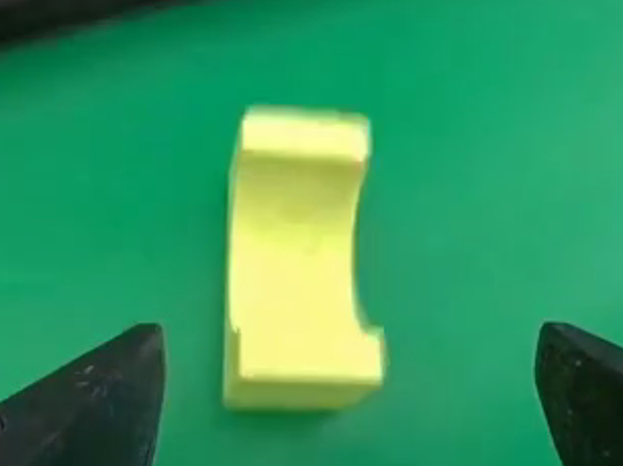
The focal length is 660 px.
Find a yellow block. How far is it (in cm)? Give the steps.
Position in the image: (303, 260)
Opposite edges: (303, 409), (310, 111)
Size in the image = sqrt((310 - 303)**2 + (409 - 111)**2) = 298 px
True size ~ 6.8 cm
Distance = focal length * true size / size in the image = 660 * 6.8 / 298 = 15.1 cm
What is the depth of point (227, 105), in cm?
18.5
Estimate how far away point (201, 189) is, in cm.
17.3
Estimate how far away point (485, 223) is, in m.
0.187
